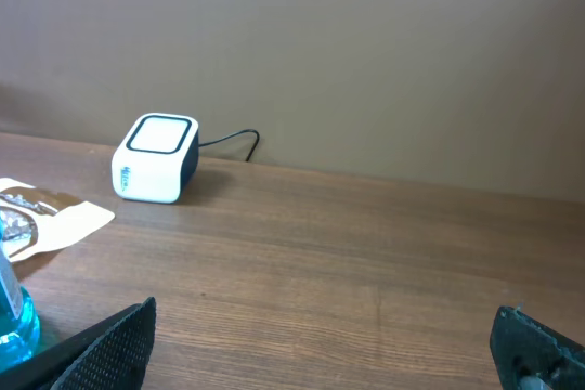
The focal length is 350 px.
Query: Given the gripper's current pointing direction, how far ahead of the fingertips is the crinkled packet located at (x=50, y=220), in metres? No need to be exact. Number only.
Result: 0.27
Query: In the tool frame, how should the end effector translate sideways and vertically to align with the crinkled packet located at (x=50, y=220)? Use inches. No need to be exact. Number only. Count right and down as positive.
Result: [-12, 5]
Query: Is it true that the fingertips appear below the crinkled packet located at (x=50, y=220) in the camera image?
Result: yes
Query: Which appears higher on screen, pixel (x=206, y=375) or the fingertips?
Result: the fingertips
